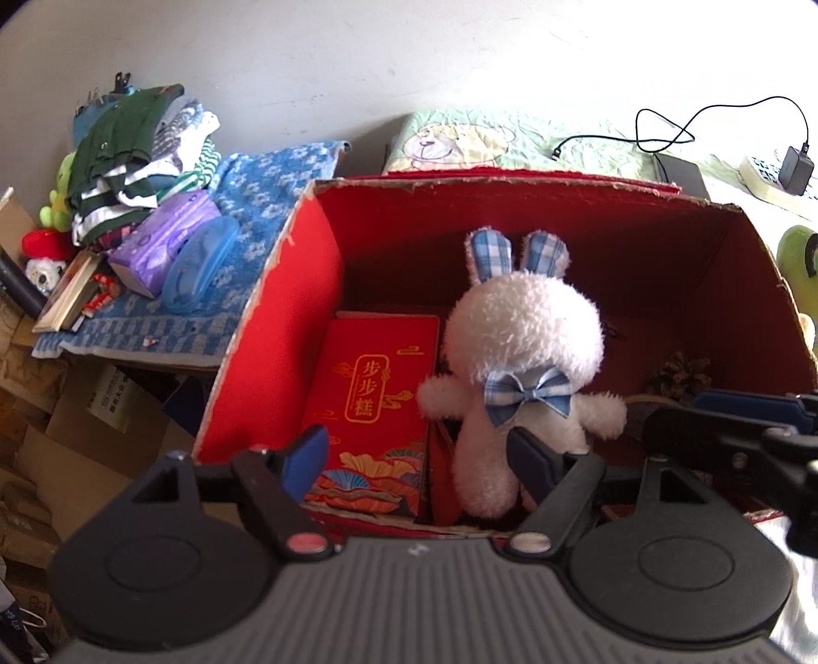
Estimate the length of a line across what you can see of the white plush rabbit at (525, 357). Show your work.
True span ~ 10.0 cm
Opposite edges: (419, 403), (600, 326)
Span in the image = sqrt((600 - 419)**2 + (403 - 326)**2) = 197 px
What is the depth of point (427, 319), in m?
0.252
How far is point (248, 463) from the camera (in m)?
0.088
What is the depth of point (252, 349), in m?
0.170
